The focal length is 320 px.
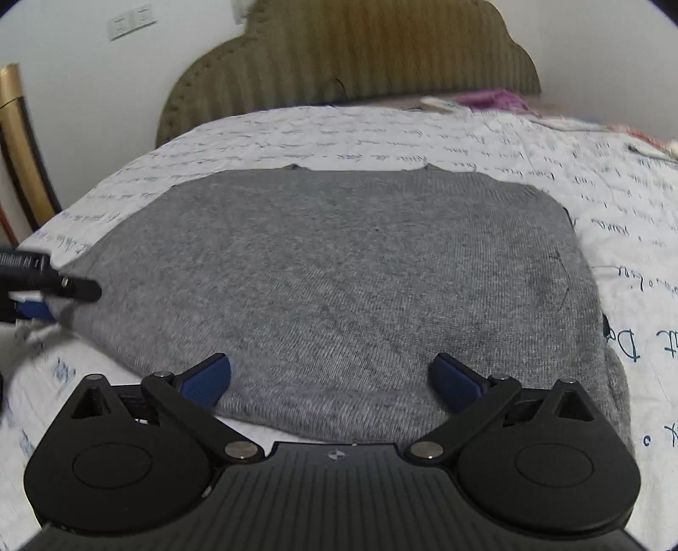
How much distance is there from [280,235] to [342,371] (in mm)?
117

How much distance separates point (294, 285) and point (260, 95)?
1.025m

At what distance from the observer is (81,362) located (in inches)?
6.50

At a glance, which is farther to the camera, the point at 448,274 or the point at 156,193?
the point at 156,193

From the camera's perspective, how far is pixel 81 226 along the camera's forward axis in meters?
0.359

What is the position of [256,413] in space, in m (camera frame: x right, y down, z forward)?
(-0.034, 0.055, 0.123)

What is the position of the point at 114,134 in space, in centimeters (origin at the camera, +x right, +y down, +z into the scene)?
(-75.4, -50.6, 78.4)

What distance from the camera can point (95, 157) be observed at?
78.3cm

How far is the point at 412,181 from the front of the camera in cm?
28.1

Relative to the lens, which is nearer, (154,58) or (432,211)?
(432,211)

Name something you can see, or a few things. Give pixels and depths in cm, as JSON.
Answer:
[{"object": "grey knitted wool garment", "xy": [339, 276], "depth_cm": 18.2}, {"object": "olive headboard", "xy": [339, 55], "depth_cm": 95.2}]

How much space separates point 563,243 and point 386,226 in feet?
0.409

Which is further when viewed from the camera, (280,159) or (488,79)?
(488,79)

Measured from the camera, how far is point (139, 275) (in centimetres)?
19.6

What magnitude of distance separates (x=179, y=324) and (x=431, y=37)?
1.498 metres

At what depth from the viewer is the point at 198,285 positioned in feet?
0.604

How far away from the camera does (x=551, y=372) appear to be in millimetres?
118

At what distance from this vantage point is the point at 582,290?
13.7cm
